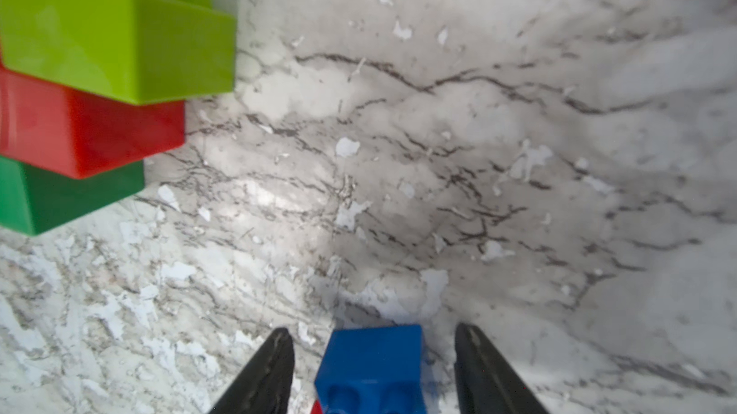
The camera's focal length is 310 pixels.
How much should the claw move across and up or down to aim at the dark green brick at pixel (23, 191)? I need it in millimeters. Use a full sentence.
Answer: The planar move that aligns the end effector with the dark green brick at pixel (23, 191) is 81 mm left and 53 mm up.
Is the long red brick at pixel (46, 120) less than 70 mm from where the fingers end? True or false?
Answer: False
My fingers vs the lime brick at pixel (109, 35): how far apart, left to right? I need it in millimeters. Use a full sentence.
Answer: The TCP must translate sideways to align with the lime brick at pixel (109, 35), by 48 mm left.
